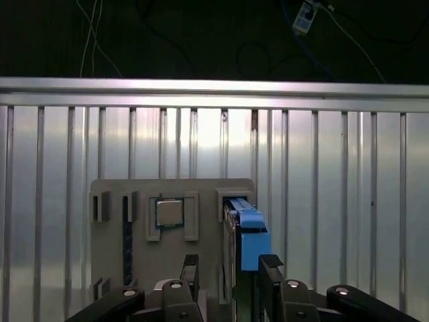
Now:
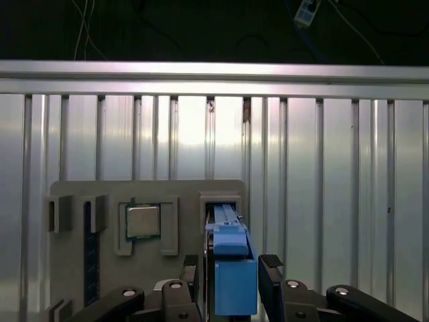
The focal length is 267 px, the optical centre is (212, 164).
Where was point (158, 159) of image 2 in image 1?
[181, 161]
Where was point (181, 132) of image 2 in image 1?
[200, 138]
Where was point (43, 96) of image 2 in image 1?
[84, 108]
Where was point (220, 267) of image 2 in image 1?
[245, 237]
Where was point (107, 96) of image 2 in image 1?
[138, 108]
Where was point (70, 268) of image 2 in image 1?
[107, 252]
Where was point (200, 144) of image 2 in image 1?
[215, 148]
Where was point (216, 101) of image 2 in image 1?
[228, 113]
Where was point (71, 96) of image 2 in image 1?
[107, 108]
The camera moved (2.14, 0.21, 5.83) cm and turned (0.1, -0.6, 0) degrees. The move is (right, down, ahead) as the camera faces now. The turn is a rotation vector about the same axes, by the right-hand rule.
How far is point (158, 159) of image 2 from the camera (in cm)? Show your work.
In image 1: (181, 161)
Lens distortion: small
With the camera's turn undone = (181, 161) rotated by (-0.1, 0.6, 0) degrees = (184, 161)
Shift in x = 184 - 158 = 26 px
Pixels from centre = 184 - 212 = -28 px
Depth = (focal length · move right - pixels from centre · move ahead) / shift = (267 · 2.14 - (-28) · 5.83) / 26 = (571.38 - (-163.24)) / 26 = 734.62 / 26 = 28.3 cm
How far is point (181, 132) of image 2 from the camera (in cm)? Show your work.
In image 1: (200, 138)
Lens distortion: small
With the camera's turn undone = (200, 138) rotated by (-0.1, 0.6, 0) degrees = (203, 138)
Shift in x = 203 - 181 = 22 px
Pixels from centre = 203 - 212 = -9 px
Depth = (focal length · move right - pixels from centre · move ahead) / shift = (267 · 2.14 - (-9) · 5.83) / 22 = (571.38 - (-52.47)) / 22 = 623.85 / 22 = 28.4 cm
